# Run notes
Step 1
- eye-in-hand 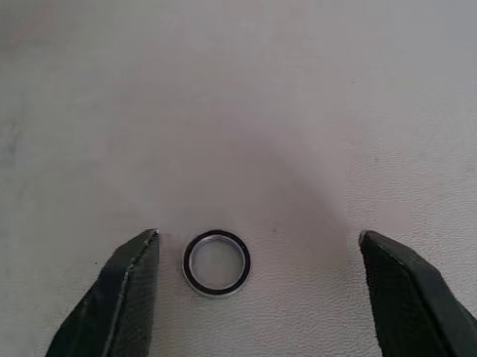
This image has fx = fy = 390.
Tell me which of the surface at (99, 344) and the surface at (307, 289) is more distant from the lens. The surface at (307, 289)
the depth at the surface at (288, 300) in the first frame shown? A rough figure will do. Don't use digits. Ten centimetres
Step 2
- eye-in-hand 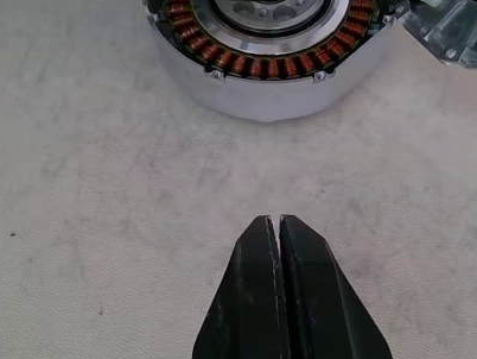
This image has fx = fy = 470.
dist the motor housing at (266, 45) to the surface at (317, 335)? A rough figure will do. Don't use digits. Eleven centimetres
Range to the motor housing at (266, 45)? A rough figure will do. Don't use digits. Sixteen centimetres
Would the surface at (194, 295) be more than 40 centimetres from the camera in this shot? No
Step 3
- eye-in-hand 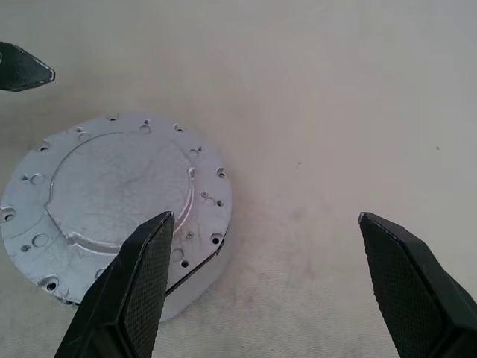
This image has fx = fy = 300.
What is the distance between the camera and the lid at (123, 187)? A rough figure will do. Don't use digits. Twelve centimetres
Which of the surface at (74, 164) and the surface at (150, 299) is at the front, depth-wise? The surface at (150, 299)
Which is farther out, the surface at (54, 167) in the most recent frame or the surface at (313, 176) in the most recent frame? The surface at (313, 176) in the most recent frame
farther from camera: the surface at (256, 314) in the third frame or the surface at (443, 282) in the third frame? The surface at (256, 314) in the third frame
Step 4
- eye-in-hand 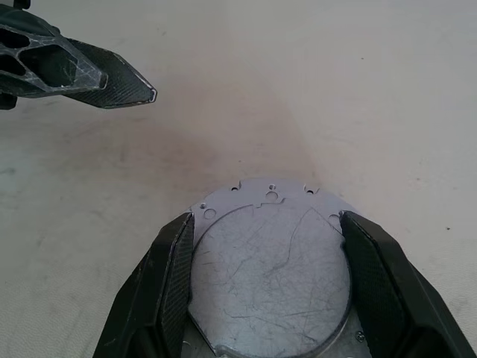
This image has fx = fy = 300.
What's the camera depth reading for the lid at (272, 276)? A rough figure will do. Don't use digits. Nine centimetres
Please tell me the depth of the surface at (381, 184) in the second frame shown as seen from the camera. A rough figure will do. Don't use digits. Seventeen centimetres
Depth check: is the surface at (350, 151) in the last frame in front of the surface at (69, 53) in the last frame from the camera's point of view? No
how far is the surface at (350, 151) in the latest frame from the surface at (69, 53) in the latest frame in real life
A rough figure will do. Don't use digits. Twelve centimetres
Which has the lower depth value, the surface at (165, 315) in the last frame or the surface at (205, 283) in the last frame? The surface at (165, 315) in the last frame
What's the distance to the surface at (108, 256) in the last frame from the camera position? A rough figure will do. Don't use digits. Twelve centimetres
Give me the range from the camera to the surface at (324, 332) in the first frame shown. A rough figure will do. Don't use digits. Ten centimetres
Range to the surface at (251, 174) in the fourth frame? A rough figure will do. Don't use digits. Fourteen centimetres
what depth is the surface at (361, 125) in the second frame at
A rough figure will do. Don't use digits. Eighteen centimetres
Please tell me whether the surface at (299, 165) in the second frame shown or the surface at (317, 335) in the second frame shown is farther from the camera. The surface at (299, 165) in the second frame shown
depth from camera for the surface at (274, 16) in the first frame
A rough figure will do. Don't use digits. Fourteen centimetres
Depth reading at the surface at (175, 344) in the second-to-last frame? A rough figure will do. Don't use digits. Fifteen centimetres
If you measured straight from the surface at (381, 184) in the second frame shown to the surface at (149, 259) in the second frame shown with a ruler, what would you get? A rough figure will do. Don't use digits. Eight centimetres
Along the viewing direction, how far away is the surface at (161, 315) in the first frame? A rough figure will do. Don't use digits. Ten centimetres
